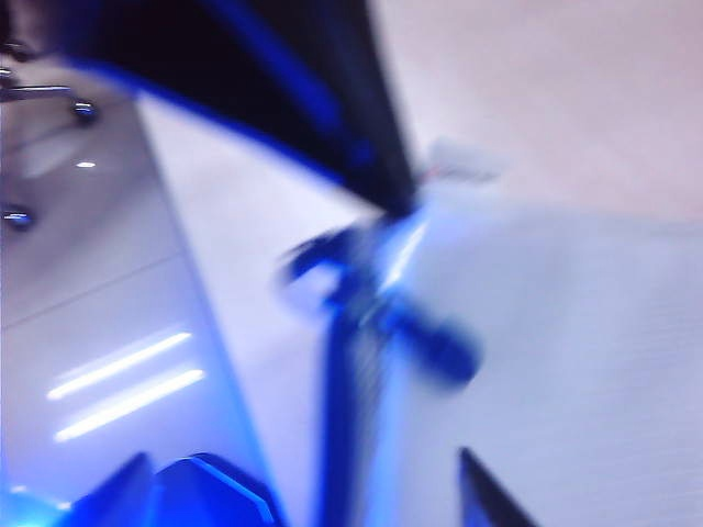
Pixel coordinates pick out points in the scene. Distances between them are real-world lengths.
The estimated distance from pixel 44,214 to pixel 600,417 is 1.495 m.
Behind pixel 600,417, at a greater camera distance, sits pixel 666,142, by 0.071 m.
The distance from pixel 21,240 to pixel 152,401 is 0.625 m.
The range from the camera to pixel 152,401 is 1.053 m.
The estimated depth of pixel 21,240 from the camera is 1.314 m.
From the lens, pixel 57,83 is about 1.546 m away.
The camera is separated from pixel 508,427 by 0.203 m.
